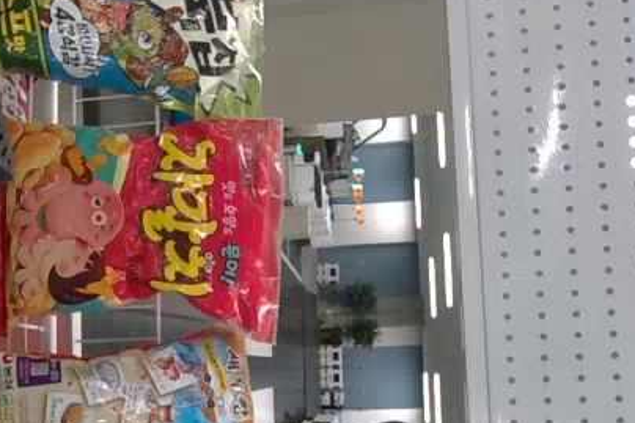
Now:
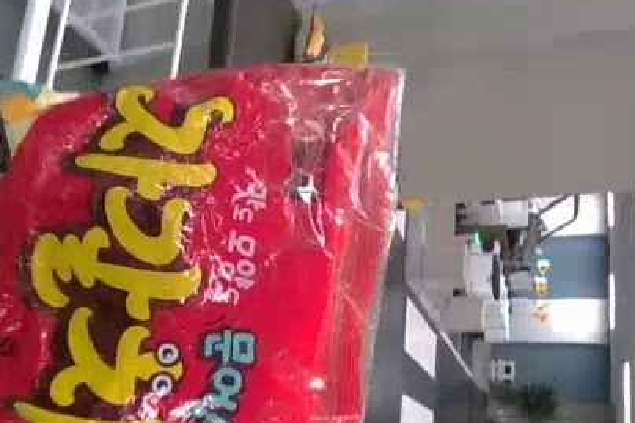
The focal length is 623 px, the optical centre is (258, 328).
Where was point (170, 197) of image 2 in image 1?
[199, 190]
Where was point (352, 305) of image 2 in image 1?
[271, 231]
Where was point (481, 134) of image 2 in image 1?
[302, 70]
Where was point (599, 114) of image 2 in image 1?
[392, 55]
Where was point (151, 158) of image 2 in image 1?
[186, 172]
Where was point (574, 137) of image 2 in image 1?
[374, 73]
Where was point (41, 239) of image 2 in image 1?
[145, 212]
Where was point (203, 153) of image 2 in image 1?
[207, 169]
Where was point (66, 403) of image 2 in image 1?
[172, 279]
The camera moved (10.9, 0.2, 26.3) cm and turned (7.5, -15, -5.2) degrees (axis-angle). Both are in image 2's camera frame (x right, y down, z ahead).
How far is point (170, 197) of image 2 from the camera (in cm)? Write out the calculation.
Match in image 1: (199, 190)
Lens distortion: small
With the camera's turn undone = (199, 190) rotated by (-7.5, 15, 5.2) degrees = (372, 276)
Parallax in x = 372 - 170 = 202 px
Pixels from centre = 372 - 258 = 114 px
Depth = (focal length × move right - pixels from centre × move ahead) / parallax = (623 × 10.9 - 114 × 26.3) / 202 = (6790.7 - 2998.2) / 202 = 3792.5 / 202 = 18.8 cm
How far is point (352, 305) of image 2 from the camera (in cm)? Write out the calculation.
Match in image 1: (271, 231)
Lens distortion: small
With the camera's turn undone = (271, 231) rotated by (-7.5, 15, 5.2) degrees = (443, 321)
Parallax in x = 443 - 352 = 91 px
Pixels from centre = 443 - 258 = 185 px
Depth = (focal length × move right - pixels from centre × move ahead) / parallax = (623 × 10.9 - 185 × 26.3) / 91 = (6790.7 - 4865.5) / 91 = 1925.2 / 91 = 21.2 cm
